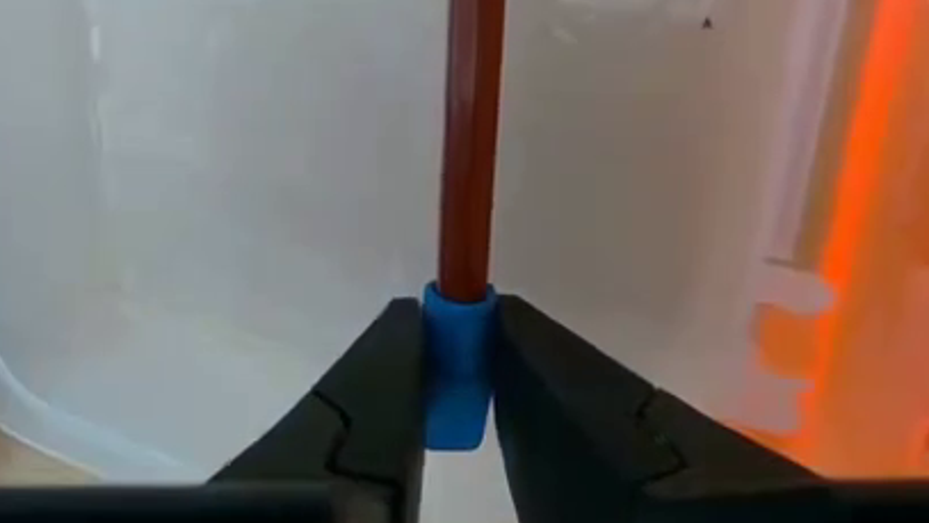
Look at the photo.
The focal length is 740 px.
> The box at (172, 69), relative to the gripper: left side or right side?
Confirmed: left.
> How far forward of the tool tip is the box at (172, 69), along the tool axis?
0.032 m more.
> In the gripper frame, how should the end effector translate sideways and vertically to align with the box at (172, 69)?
It's 0.047 m to the left and 0.031 m up.
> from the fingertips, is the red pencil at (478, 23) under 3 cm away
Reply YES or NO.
NO
